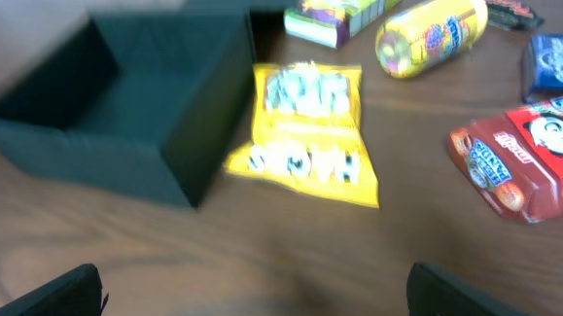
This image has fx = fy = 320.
To line up with the yellow packet at <304, 154>, the gripper must shift right.
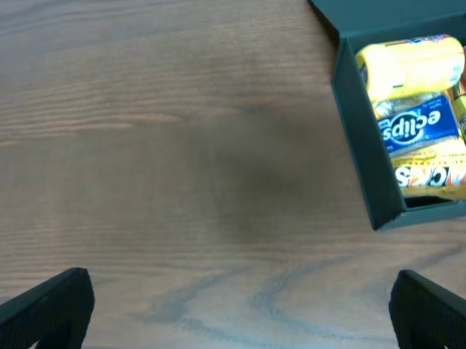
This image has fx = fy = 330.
To line up with the blue Eclipse pack at <418, 127>, the gripper must shift right.
